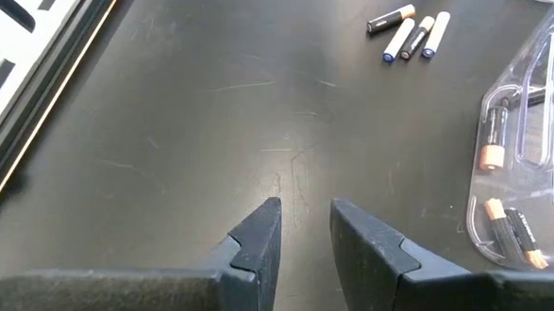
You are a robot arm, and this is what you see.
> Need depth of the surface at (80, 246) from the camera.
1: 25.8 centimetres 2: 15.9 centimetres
1
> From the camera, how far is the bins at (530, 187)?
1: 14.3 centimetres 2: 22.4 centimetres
2
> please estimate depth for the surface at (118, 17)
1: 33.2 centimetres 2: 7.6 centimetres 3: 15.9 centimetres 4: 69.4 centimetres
1
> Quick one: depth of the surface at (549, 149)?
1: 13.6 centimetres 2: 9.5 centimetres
1
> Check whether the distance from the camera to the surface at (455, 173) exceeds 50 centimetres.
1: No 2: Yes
1
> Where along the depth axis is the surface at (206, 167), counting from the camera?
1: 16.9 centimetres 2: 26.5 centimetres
2
